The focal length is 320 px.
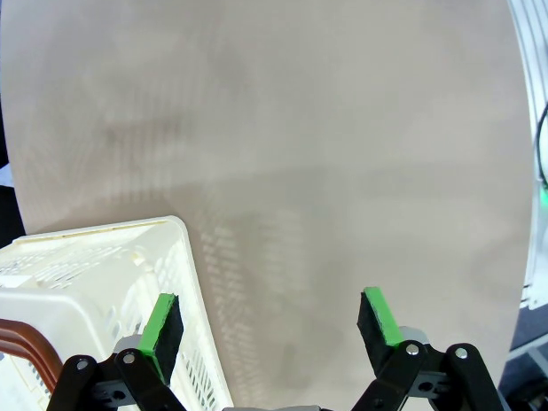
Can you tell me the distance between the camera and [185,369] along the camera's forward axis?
0.25m

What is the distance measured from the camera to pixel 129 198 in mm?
300

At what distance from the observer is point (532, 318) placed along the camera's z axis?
1253 millimetres

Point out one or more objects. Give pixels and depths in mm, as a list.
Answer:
- basket wall (104, 284): 165 mm

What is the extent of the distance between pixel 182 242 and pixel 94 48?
0.22 m

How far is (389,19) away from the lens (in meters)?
0.24

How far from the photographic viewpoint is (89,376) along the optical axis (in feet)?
0.25

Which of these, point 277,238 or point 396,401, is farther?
point 277,238

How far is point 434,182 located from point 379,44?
13.5cm

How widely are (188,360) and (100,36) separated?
327mm

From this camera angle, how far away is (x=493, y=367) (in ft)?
1.05

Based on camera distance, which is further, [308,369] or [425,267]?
[308,369]

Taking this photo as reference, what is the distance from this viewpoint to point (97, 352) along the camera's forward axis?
136mm

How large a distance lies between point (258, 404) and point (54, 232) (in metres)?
0.32

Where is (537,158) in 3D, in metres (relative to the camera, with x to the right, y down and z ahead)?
(0.416, -0.075, 0.380)

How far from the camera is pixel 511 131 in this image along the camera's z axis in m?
0.26

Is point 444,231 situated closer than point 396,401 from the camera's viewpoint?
No

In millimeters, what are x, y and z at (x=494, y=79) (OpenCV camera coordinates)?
(217, -125, 246)
